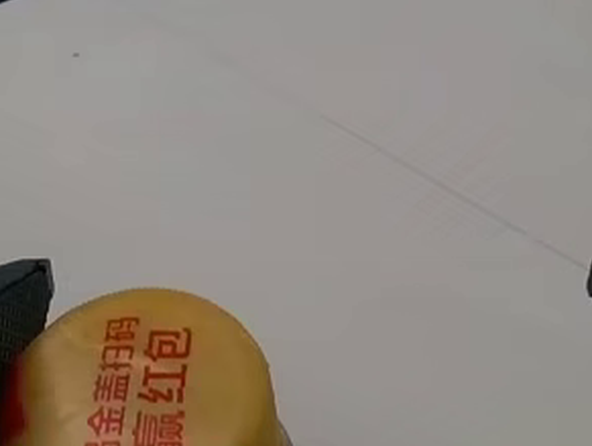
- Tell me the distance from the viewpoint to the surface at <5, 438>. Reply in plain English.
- It's 7.6 centimeters away.
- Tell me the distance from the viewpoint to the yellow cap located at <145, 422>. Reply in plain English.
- It's 7.9 centimeters away.
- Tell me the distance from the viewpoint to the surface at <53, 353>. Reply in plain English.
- It's 7.9 centimeters away.
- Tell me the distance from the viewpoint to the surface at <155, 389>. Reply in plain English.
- It's 8.2 centimeters away.
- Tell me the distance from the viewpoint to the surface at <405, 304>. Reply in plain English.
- It's 31.4 centimeters away.
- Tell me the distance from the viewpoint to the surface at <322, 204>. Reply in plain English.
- It's 36.7 centimeters away.
